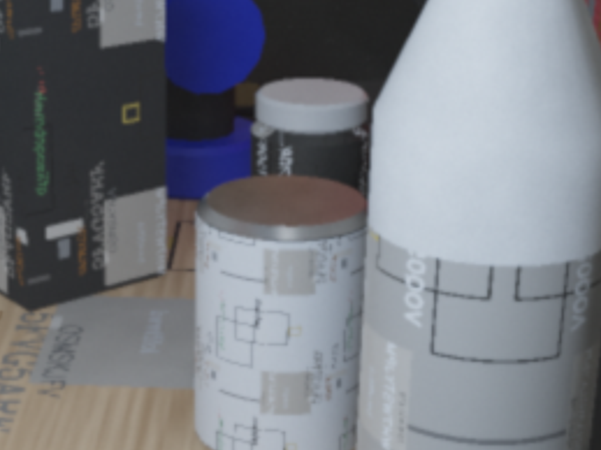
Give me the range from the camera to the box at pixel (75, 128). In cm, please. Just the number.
77.1
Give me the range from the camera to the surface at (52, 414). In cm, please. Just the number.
67.6
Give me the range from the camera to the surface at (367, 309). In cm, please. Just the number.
49.1
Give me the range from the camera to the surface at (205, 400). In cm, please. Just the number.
63.9
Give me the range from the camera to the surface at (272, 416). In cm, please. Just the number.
62.1
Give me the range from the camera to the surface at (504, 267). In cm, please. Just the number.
45.3
